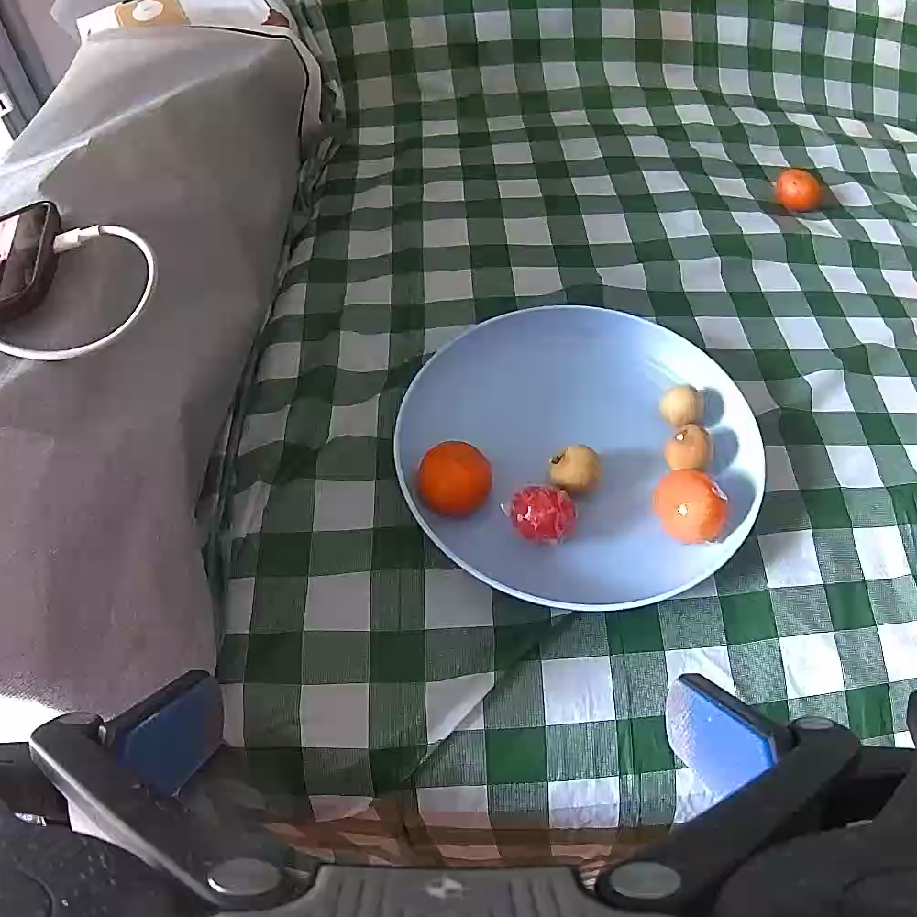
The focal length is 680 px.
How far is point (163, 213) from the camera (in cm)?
31.2
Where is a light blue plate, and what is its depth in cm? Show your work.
Pixel: (561, 361)
Edges: (393, 458), (765, 458)
Apparent span = 765 - 393 = 372 px
Real span ~ 19.4 cm
Distance = focal length * real span / apparent span = 680 * 19.4 / 372 = 35.5 cm
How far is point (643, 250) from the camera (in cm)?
45.2
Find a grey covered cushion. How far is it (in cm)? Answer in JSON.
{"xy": [103, 361], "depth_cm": 26.1}
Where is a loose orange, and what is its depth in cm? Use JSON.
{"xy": [797, 189], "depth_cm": 44.7}
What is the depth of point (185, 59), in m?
0.368
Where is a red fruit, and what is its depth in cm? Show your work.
Pixel: (543, 513)
Edges: (507, 514), (575, 514)
Apparent span = 575 - 507 = 68 px
Real span ~ 3.2 cm
Distance = focal length * real span / apparent span = 680 * 3.2 / 68 = 32.0 cm
